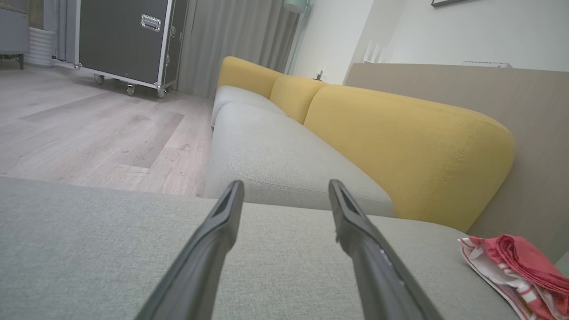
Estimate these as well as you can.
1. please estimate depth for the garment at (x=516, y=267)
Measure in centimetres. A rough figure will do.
about 29 cm
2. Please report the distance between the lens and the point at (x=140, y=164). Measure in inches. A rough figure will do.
about 41 in
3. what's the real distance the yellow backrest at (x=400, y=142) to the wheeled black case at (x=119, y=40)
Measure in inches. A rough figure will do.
about 95 in
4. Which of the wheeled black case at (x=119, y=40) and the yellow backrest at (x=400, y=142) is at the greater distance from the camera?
the wheeled black case
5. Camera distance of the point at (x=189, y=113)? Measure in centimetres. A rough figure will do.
about 217 cm
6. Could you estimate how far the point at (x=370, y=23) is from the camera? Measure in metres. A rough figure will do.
about 1.65 m
